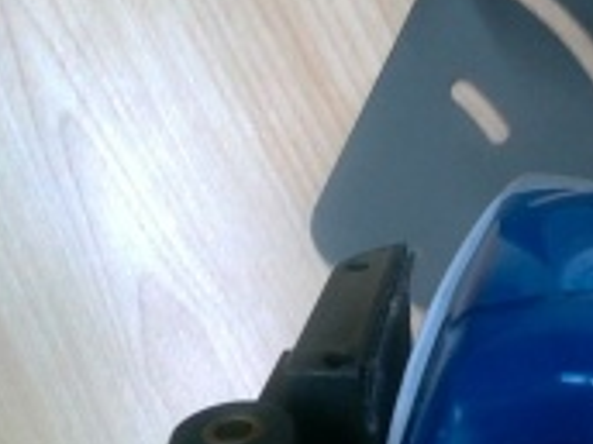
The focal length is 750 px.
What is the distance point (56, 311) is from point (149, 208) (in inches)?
1.75

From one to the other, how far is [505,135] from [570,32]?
0.04 m

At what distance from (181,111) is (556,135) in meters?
0.12

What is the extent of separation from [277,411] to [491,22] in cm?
19.9

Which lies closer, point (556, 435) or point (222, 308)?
point (556, 435)

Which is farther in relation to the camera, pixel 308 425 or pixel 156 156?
pixel 156 156

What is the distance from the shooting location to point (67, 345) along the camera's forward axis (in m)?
0.26

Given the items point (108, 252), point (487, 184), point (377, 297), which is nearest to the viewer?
point (377, 297)

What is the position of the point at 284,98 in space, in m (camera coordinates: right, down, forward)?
(-0.003, -0.040, 0.255)

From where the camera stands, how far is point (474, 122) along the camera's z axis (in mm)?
243

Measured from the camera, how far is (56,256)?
263 millimetres

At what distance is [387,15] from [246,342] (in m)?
0.12

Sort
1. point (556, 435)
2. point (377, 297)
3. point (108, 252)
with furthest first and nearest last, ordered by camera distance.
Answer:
point (108, 252) > point (377, 297) > point (556, 435)

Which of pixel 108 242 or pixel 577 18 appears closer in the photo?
pixel 577 18

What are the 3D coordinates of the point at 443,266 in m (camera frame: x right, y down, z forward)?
(0.047, 0.014, 0.239)

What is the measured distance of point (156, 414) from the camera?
0.25 metres

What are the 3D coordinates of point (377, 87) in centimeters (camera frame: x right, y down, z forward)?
(2.7, -4.4, 24.9)

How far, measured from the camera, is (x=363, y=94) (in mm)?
251

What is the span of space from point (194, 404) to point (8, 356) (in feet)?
0.20

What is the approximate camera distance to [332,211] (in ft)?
0.81

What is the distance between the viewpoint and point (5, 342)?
0.26 m

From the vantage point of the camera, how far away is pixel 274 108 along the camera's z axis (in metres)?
0.26

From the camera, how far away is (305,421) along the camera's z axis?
7.9cm
